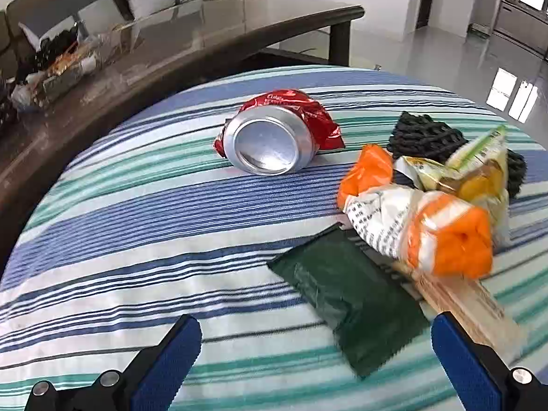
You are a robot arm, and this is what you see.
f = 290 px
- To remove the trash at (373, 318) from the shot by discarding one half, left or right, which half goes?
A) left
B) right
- B
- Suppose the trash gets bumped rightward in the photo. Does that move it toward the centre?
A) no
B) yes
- A
